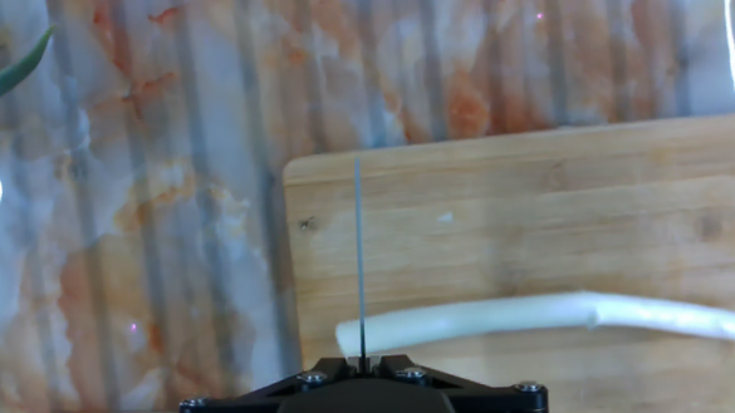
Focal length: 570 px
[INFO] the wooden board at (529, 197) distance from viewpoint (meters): 0.362
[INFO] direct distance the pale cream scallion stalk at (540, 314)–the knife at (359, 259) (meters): 0.117
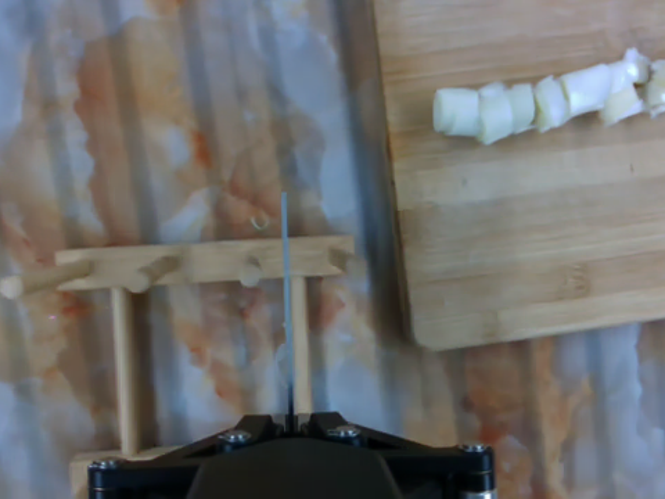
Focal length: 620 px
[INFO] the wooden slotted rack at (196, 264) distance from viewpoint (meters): 0.331
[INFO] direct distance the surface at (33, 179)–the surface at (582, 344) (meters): 0.323
